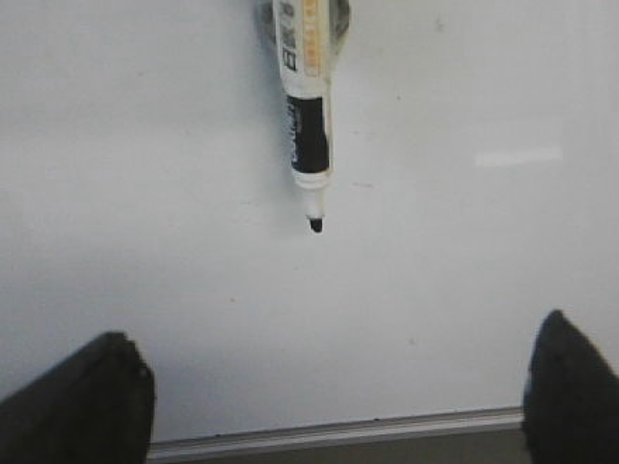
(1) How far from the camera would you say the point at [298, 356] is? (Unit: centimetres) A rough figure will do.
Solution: It's about 34 cm away.
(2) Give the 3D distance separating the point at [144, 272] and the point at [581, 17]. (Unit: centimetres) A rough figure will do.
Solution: Estimated: 20 cm.
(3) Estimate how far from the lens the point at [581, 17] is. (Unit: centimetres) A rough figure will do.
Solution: Somewhere near 24 cm.
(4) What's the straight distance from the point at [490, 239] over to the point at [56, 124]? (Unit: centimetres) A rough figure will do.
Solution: It comes to 18 cm.
